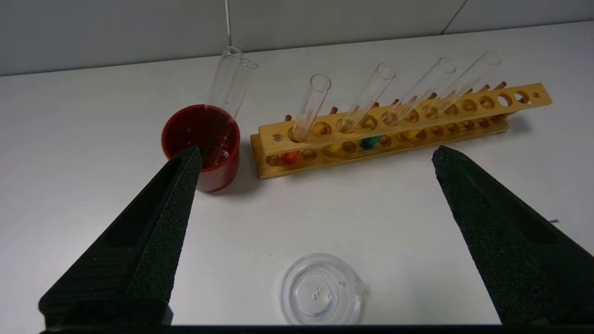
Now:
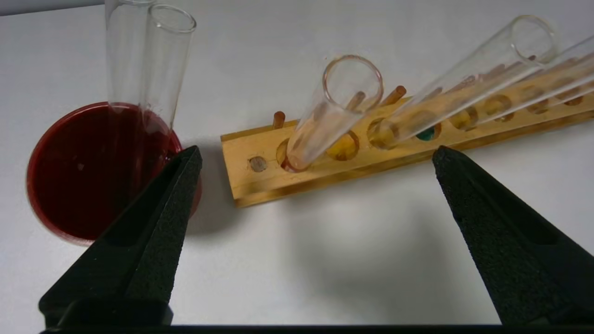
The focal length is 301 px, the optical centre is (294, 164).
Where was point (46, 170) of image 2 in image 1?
[169, 137]
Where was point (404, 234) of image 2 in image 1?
[365, 200]
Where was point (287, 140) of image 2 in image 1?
[292, 127]
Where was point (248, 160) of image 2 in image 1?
[273, 136]
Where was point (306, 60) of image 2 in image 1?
[302, 94]
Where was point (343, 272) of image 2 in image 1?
[326, 221]
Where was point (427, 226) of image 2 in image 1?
[380, 195]
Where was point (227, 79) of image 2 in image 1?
[253, 104]
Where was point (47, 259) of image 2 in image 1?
hidden
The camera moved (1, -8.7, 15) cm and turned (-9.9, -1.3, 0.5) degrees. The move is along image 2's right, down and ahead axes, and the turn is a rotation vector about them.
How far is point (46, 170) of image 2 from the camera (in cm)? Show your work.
Same point in image 1: (169, 137)
Lens distortion: small
Corrected for the turn = (169, 137) rotated by (9.9, 1.3, -0.5) degrees = (173, 85)
Disparity in x = 173 − 46 = 127 px
Pixels from centre = 173 − 294 = -121 px
Depth = (focal length × move right − pixels from centre × move ahead) / disparity = (301 × 1 − (-121) × 15) / 127 = (301 − (-1815)) / 127 = 2116 / 127 = 16.7 cm
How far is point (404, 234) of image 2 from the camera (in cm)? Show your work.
Same point in image 1: (365, 200)
Lens distortion: small
Corrected for the turn = (365, 200) rotated by (9.9, 1.3, -0.5) degrees = (372, 147)
Disparity in y = 147 − 234 = -87 px
Pixels from centre = 147 − 164 = -17 px
Depth = (focal length × move down − pixels from centre × move ahead) / disparity = (301 × (-8.7) − (-17) × 15) / (-87) = (-2618.7 − (-255)) / (-87) = -2363.7 / (-87) = 27.2 cm
